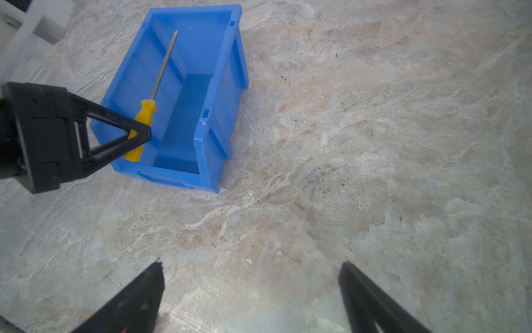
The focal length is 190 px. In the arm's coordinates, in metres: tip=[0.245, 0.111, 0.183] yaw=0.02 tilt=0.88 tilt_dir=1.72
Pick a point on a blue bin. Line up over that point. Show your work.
Blue bin: pixel (187, 149)
Going straight down, the gripper lands at: (271, 257)
Offset right in the picture: about -0.141 m
Offset up in the picture: about 0.161 m
Picture right, in the arm's axes = (cos(yaw), sin(yaw)) = (cos(0.02), sin(0.02)) = (1.000, 0.020)
Picture up, in the arm's axes = (-sin(yaw), cos(yaw)) = (-0.020, 1.000)
Move = offset right * picture right + offset up * picture up = -0.141 * (1.000, 0.020) + 0.161 * (-0.020, 1.000) = (-0.144, 0.158) m
New position = tip + move = (0.245, 0.111) + (-0.144, 0.158) = (0.101, 0.269) m
Distance to move = sqrt((-0.144)^2 + 0.158^2) = 0.214 m
Lined up before the move (within 0.02 m)? 0.214 >= 0.02, so no
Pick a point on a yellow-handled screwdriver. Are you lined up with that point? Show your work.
Yellow-handled screwdriver: pixel (145, 116)
Going straight down, the gripper lands at: (271, 257)
Offset right in the picture: about -0.133 m
Offset up in the picture: about 0.143 m
Picture right, in the arm's axes = (cos(yaw), sin(yaw)) = (cos(0.02), sin(0.02)) = (1.000, 0.020)
Picture up, in the arm's axes = (-sin(yaw), cos(yaw)) = (-0.020, 1.000)
Move = offset right * picture right + offset up * picture up = -0.133 * (1.000, 0.020) + 0.143 * (-0.020, 1.000) = (-0.136, 0.140) m
New position = tip + move = (0.245, 0.111) + (-0.136, 0.140) = (0.109, 0.251) m
Distance to move = sqrt((-0.136)^2 + 0.140^2) = 0.195 m
Lined up (within 0.02 m)? 0.195 >= 0.02, so no
